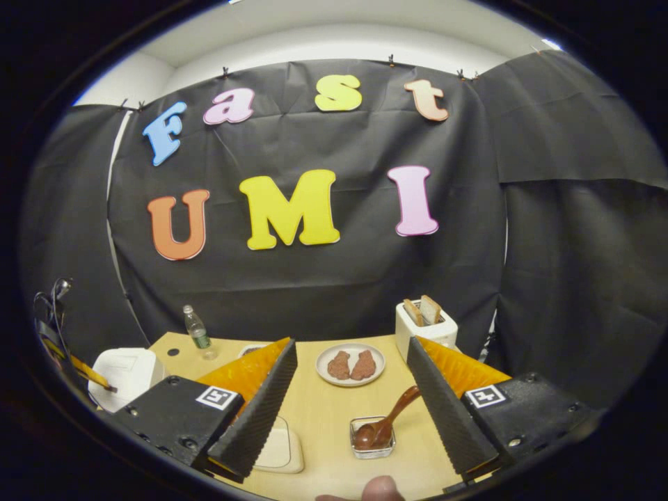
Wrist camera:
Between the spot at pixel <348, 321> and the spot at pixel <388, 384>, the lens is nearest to the spot at pixel <388, 384>.
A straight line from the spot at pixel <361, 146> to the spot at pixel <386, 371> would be 89.6 cm long.
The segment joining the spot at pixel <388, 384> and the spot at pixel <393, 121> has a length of 107.7 cm.
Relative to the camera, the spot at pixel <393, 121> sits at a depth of 78.2 cm.
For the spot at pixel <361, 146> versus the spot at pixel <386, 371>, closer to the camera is the spot at pixel <386, 371>.
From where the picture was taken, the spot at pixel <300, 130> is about 78.0 cm away.
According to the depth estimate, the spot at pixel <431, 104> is 77.6 cm from the camera.
